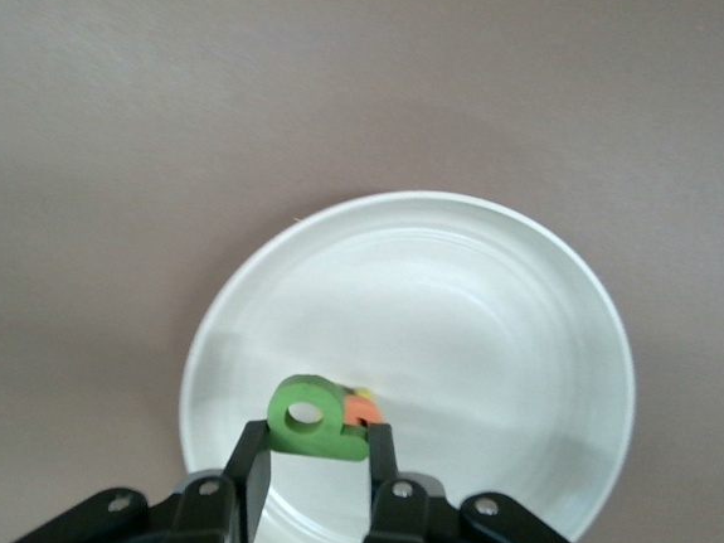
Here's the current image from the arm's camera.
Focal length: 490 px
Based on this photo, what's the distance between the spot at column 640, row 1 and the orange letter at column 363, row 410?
About 8.5 inches, straight-line.
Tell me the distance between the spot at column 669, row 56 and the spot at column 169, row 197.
Best guess: 9.2 inches.
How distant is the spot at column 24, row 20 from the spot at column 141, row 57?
I get 1.9 inches.
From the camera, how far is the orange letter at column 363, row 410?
Somewhere near 7.6 inches.
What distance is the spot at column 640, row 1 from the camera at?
The camera is 8.6 inches from the spot at column 640, row 1.
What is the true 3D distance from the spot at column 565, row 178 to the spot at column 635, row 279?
They're about 2.4 inches apart.
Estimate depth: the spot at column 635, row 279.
It's roughly 9.3 inches from the lens.
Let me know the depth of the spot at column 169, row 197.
The spot at column 169, row 197 sits about 8.4 inches away.
